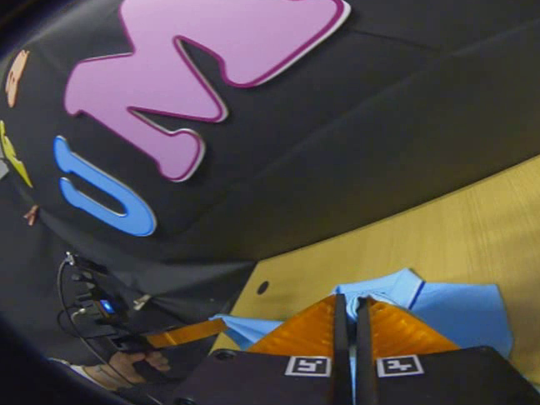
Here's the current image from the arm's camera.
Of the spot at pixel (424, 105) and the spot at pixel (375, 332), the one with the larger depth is the spot at pixel (424, 105).
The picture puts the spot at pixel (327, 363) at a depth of 3in.
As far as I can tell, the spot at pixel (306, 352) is 3in from the camera.
